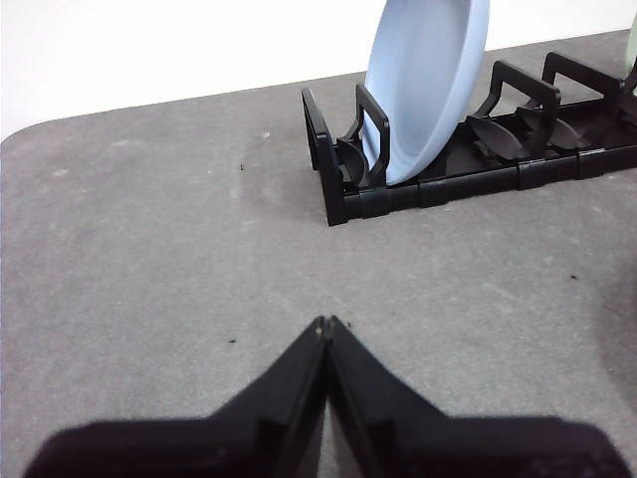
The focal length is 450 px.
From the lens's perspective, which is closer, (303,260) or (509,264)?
(509,264)

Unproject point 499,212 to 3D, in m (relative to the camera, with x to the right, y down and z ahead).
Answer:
(0.137, -0.021, 0.358)

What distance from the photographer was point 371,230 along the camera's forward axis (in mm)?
359

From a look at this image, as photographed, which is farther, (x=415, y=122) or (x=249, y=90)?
(x=249, y=90)

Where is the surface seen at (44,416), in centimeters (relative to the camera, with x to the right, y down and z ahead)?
(-15.5, 9.8, 25.0)

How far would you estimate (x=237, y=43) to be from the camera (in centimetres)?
68.2

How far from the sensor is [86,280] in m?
0.347

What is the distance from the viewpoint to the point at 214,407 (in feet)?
0.793

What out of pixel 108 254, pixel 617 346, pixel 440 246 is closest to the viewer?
pixel 617 346

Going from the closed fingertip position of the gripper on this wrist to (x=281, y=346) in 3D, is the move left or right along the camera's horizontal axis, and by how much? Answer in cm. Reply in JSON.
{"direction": "left", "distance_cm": 2.8}

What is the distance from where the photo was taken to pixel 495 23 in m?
0.721

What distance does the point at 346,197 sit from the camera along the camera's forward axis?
371 mm

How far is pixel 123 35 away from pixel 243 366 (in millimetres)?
589

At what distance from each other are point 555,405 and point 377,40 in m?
0.361

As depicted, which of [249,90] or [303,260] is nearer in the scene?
[303,260]

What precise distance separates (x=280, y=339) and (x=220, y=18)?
0.557 meters

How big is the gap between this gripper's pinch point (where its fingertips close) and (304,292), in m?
0.185

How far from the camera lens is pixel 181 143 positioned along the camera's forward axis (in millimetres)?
556

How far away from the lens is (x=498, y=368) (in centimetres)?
24.0

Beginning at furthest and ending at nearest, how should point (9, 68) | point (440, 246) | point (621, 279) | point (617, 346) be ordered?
1. point (9, 68)
2. point (440, 246)
3. point (621, 279)
4. point (617, 346)

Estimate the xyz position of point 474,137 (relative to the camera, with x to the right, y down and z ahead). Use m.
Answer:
(0.148, -0.101, 0.452)

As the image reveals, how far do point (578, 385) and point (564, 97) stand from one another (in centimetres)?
41.6

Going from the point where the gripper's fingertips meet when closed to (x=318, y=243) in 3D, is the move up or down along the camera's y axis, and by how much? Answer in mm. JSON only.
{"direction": "up", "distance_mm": 27}

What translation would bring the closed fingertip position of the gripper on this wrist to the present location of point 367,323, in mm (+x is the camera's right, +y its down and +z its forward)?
(25, 22, 154)

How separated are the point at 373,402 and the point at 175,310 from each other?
0.252 metres

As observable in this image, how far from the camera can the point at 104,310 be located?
317mm

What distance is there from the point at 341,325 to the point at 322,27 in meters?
0.666
